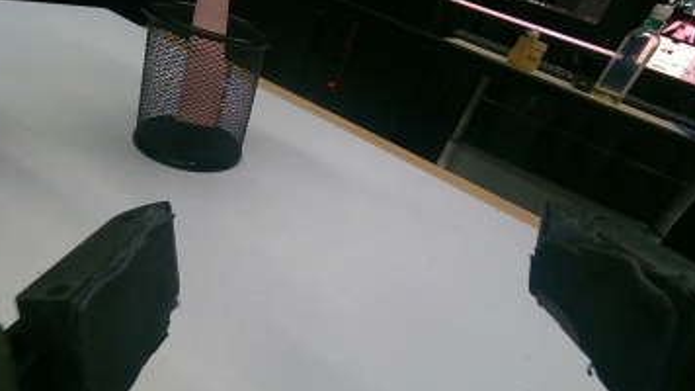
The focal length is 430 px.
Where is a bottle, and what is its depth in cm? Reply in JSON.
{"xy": [637, 47], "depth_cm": 111.0}
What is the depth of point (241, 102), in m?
0.300
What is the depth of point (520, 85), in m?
1.045
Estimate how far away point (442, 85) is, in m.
1.705
